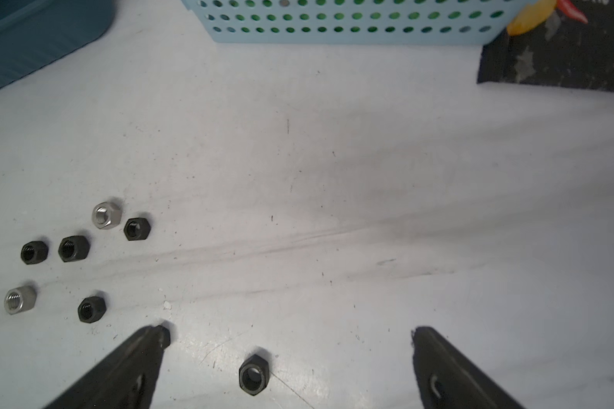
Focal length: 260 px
The gripper is lined up with the black nut seen at (254, 370) once it moves 1.2 in to the left and 5.5 in down.
Seen from the wrist camera, the silver nut seen at (107, 212) is offset from the fingertips by 7.4 in to the left.
In the gripper's forward direction, the gap from the tips to the black nut seen at (254, 370) measures 2.9 in.
The camera depth at the silver nut seen at (107, 212) is 10.6 in.
